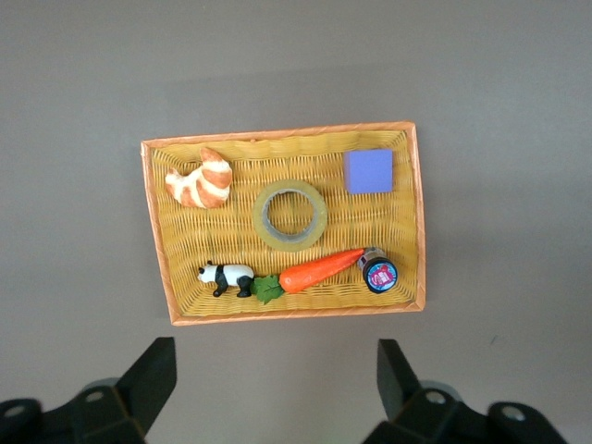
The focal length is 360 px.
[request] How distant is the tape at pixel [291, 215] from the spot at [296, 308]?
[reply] Roughly 0.147 metres
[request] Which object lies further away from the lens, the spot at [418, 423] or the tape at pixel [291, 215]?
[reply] The tape at pixel [291, 215]
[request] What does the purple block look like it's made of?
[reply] foam or a similar soft material
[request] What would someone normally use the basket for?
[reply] holding or carrying small items
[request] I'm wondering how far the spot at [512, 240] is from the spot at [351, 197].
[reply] Roughly 0.282 metres
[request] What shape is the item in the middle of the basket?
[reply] It is a round ring with a hole in the center.
